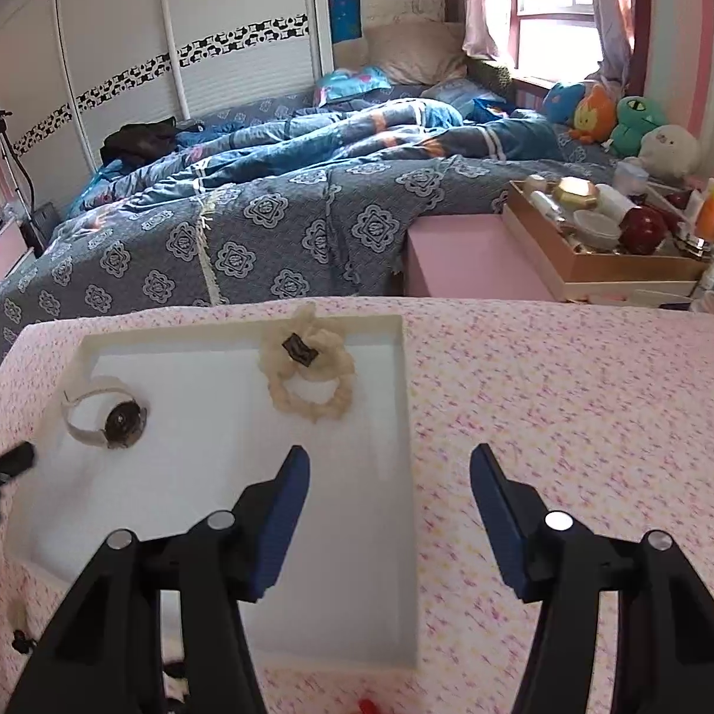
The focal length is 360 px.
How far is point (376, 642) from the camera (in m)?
0.16
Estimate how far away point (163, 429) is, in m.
0.25
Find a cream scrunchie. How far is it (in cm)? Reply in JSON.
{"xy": [322, 336], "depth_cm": 26.0}
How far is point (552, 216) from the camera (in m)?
0.42
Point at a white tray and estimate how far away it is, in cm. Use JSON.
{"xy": [342, 600], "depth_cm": 17.4}
